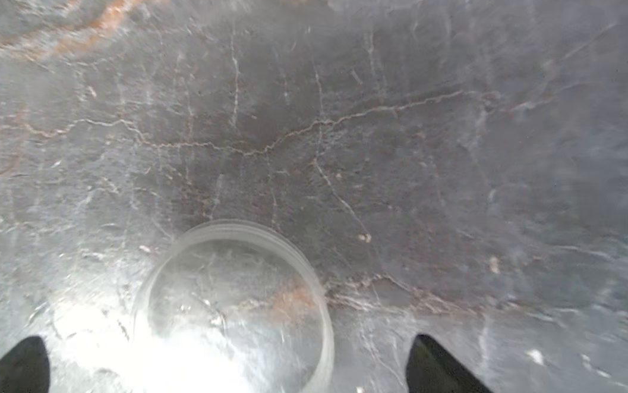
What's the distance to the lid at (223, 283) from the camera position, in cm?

It's about 14.1 centimetres away.

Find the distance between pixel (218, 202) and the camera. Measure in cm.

It's roughly 13.7 centimetres from the lens.

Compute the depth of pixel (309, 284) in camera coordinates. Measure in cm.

I'd say 14.4 centimetres.

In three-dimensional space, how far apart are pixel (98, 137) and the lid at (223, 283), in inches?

The distance is about 2.6 inches.

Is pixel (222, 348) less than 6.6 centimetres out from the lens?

no

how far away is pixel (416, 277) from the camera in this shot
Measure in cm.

Depth: 14.7 centimetres.

